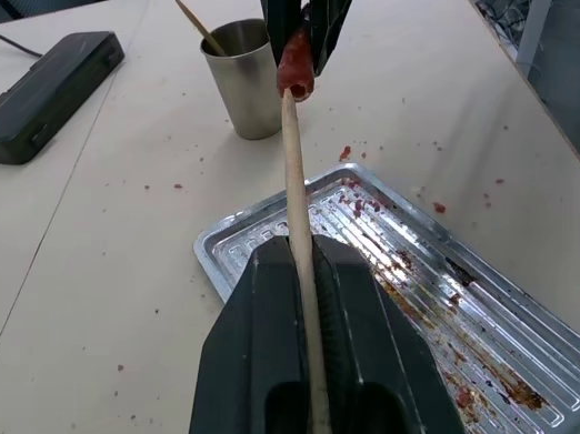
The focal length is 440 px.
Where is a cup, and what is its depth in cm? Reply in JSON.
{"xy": [245, 74], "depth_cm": 33.1}
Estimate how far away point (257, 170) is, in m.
0.357
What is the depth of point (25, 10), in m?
0.886
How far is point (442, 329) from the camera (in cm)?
23.0
